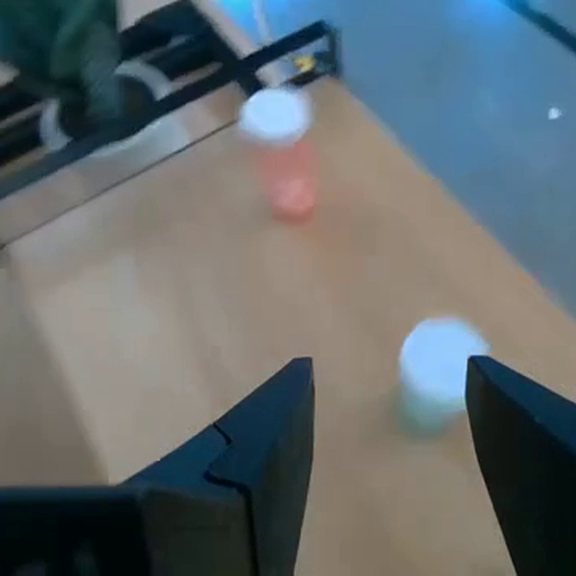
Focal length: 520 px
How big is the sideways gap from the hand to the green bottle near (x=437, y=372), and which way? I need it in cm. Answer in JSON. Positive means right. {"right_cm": 1.5}
